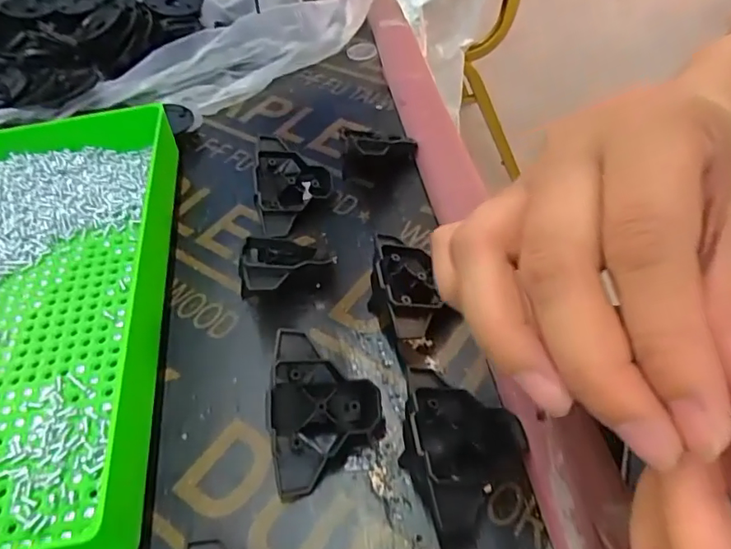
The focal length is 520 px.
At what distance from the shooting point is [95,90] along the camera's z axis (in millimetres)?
375

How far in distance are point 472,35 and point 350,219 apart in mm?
730

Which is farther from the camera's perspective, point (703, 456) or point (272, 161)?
point (272, 161)

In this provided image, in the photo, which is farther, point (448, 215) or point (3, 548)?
point (448, 215)

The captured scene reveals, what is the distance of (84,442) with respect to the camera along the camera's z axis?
0.667ft

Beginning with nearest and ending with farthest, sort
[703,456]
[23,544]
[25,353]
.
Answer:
[703,456], [23,544], [25,353]

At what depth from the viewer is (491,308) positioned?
13.5cm

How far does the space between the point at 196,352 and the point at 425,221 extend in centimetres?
13.6

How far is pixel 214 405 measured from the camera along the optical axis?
0.739ft

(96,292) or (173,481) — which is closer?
(173,481)

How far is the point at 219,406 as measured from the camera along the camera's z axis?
22.5 cm

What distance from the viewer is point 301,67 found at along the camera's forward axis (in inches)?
15.80

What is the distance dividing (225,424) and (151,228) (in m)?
0.125

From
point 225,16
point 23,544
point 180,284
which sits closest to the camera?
point 23,544

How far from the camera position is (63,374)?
227mm

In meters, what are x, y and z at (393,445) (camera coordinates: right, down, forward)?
(0.011, 0.068, 0.207)

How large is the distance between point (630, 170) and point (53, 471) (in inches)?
8.63

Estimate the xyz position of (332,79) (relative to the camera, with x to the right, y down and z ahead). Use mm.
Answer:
(-24, -144, 390)

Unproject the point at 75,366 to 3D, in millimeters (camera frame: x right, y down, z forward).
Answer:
(-127, 41, 229)

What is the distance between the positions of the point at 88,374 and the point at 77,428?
0.026m

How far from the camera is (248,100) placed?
376 millimetres

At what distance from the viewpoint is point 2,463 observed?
0.664ft

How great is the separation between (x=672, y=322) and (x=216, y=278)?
215 millimetres
